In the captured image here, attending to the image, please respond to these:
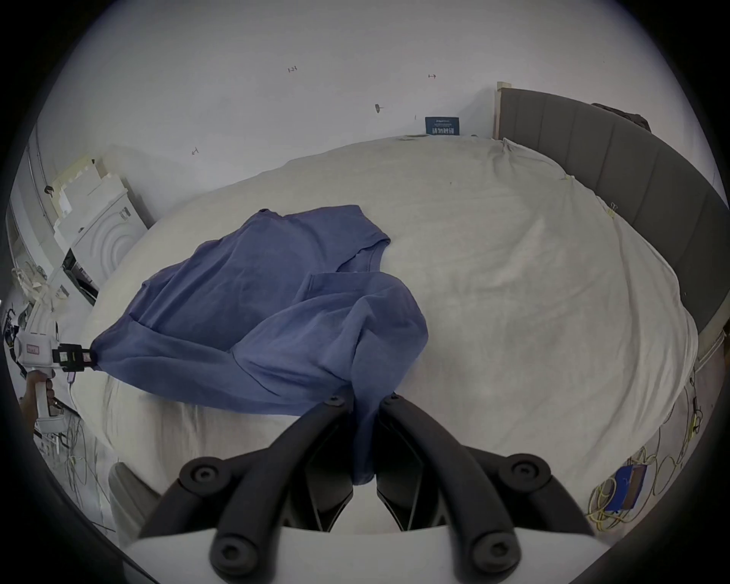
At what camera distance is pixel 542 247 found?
28.0cm

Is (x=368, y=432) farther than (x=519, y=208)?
No

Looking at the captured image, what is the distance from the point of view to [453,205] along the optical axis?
14.95 inches

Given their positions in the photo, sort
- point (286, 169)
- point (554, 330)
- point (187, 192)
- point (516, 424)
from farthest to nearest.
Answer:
point (187, 192) → point (286, 169) → point (554, 330) → point (516, 424)

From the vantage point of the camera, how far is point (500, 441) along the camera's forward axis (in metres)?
0.148

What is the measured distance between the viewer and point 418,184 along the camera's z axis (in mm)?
452

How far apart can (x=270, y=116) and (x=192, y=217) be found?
1.921ft

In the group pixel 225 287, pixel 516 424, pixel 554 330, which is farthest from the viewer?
pixel 225 287

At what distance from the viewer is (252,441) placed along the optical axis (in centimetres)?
18.2

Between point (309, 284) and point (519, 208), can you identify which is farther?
point (519, 208)

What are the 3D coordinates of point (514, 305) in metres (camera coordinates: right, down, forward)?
(0.191, 0.016, 0.235)

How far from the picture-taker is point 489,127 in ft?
2.591

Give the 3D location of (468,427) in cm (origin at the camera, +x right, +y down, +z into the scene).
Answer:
(9.8, 12.8, 16.5)

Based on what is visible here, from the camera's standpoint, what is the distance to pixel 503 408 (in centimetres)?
16.7

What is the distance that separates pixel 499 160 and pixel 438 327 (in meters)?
0.631

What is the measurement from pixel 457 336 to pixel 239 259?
35.9 centimetres

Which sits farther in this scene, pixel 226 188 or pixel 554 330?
pixel 226 188

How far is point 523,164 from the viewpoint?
487 mm

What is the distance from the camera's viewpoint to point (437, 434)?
2.44 inches

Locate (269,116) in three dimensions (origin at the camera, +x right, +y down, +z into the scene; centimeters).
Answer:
(-45.2, -83.1, 72.8)

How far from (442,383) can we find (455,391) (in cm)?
1.6

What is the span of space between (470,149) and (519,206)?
40.9 centimetres

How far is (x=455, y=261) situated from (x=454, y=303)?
74 millimetres
